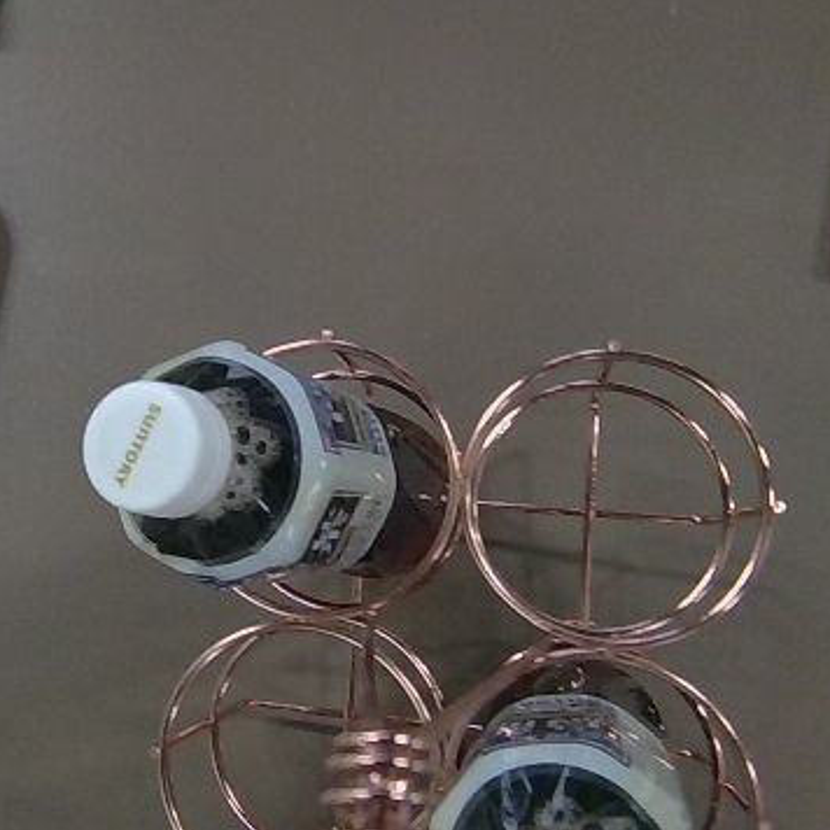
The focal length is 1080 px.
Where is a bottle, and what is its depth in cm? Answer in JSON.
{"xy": [243, 467], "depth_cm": 29.8}
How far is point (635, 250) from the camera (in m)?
0.478
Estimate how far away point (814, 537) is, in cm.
45.0
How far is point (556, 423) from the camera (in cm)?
46.8
